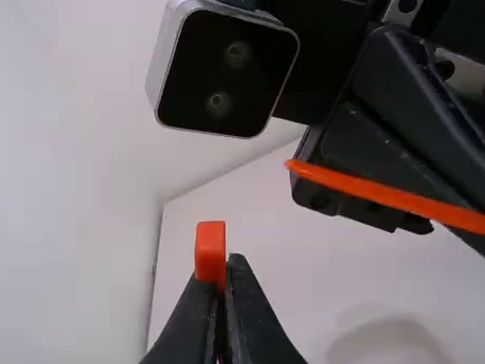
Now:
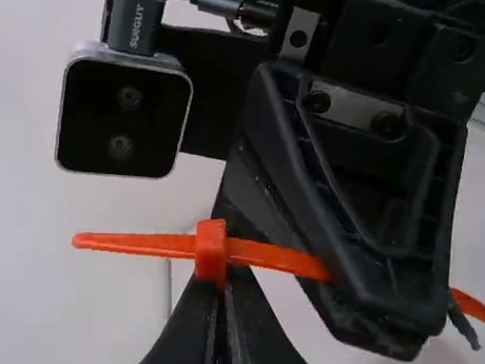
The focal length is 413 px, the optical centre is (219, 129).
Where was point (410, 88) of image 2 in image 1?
moved
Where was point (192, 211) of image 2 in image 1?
[191, 172]
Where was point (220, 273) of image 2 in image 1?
on the gripper
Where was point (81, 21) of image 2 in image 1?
out of view
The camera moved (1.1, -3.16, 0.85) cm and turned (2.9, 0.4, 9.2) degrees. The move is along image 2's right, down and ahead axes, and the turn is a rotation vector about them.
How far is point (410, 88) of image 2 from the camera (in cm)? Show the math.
Same point in image 1: it moved, so can't triangulate
Depth ≈ 12.6 cm
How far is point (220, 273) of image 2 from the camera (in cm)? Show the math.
Same point in image 1: it moves with the camera, so can't triangulate
Depth ≈ 8.1 cm
